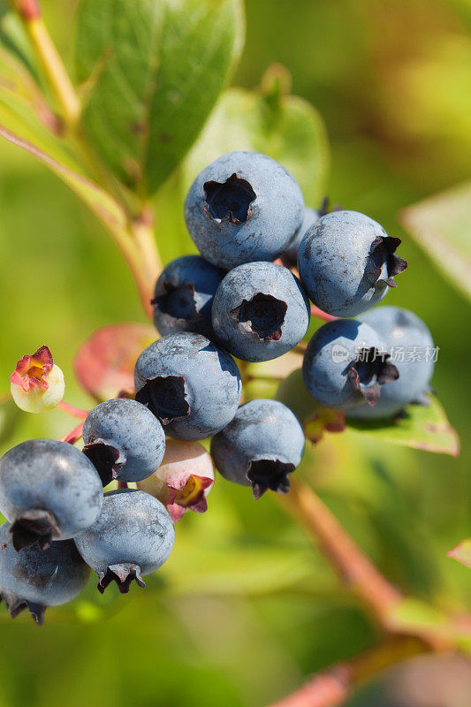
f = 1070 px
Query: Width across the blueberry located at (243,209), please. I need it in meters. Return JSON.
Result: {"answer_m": 0.013}
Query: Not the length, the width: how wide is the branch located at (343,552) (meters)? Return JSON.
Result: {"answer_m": 0.005}
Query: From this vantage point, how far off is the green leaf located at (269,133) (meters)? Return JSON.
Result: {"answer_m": 0.163}
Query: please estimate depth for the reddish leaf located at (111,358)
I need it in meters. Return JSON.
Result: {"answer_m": 0.146}
